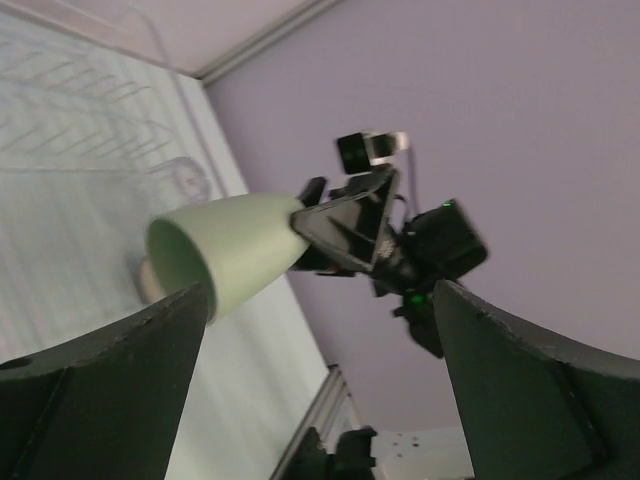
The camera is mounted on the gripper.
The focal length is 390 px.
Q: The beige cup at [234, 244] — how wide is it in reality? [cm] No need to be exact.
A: 7
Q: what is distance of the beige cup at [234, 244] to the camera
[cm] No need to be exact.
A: 24
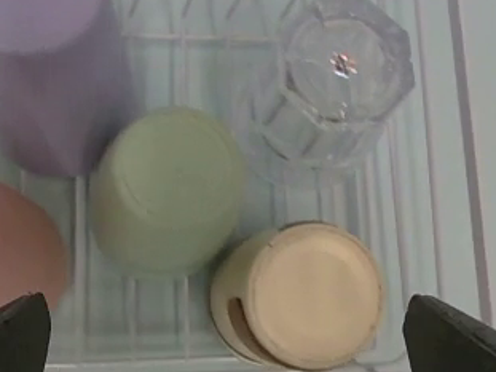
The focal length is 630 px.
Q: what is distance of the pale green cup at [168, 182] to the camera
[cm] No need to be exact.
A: 25
